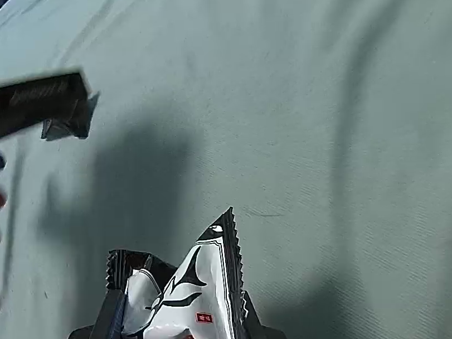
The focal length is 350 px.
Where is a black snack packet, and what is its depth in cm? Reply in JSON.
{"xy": [184, 314], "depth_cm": 10.0}
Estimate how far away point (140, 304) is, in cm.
10.5
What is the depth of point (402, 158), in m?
0.15
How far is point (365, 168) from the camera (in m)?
0.17
